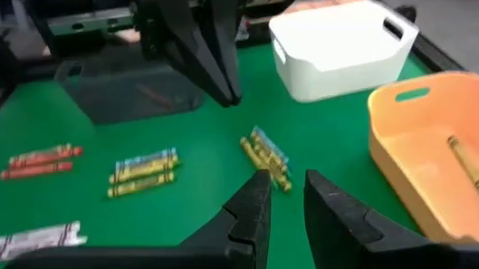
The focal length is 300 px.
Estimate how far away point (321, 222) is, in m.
0.09
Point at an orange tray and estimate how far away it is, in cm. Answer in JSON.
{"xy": [462, 107], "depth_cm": 35.3}
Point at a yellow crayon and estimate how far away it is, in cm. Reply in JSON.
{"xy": [150, 182], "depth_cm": 35.4}
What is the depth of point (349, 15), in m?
0.50
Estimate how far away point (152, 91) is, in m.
0.41
